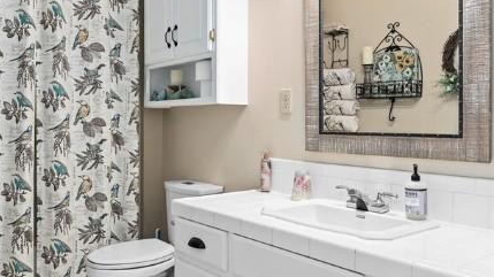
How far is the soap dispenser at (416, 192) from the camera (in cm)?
152.3
